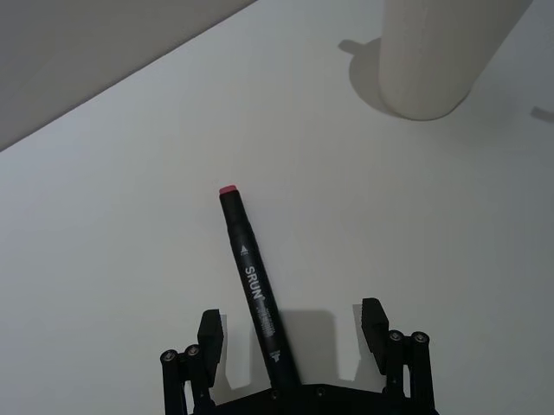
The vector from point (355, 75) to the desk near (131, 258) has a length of 0.22 m.
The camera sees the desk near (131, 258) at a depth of 0.21 m.
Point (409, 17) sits 0.18 m from the camera.
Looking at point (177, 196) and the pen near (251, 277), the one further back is point (177, 196).
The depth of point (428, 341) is 0.15 m.
